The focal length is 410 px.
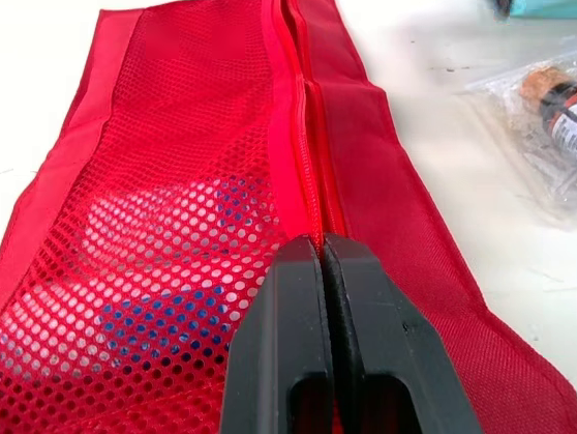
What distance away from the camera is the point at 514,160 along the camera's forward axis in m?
0.173

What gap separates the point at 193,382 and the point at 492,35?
0.761 feet

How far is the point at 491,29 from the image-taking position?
0.754 ft

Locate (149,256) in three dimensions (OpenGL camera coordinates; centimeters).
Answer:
(-4.1, -1.1, -12.0)

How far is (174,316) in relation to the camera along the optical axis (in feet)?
0.353

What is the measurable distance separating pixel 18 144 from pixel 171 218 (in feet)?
0.515

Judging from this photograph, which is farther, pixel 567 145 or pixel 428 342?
pixel 567 145

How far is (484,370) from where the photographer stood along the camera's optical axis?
10.7cm

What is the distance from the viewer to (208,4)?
23.9cm

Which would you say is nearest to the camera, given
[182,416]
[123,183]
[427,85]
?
[182,416]

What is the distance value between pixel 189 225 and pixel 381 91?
0.118 meters

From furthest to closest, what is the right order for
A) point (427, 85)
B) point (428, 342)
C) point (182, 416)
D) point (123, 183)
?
point (427, 85) > point (123, 183) > point (182, 416) > point (428, 342)

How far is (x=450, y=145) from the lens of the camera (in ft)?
0.591

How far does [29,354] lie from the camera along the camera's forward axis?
10.9 centimetres

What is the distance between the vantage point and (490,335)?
0.117 m

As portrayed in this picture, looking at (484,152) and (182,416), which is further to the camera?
(484,152)

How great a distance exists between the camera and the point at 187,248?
0.119 metres

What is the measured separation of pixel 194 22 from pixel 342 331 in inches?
8.46

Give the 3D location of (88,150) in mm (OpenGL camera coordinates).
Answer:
(-84, 28, -170)

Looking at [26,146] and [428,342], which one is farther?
[26,146]

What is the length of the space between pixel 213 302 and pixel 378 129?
0.110 m

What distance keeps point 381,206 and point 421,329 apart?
0.247 ft

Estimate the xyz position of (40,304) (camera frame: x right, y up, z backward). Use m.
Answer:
(-0.071, -0.025, -0.116)
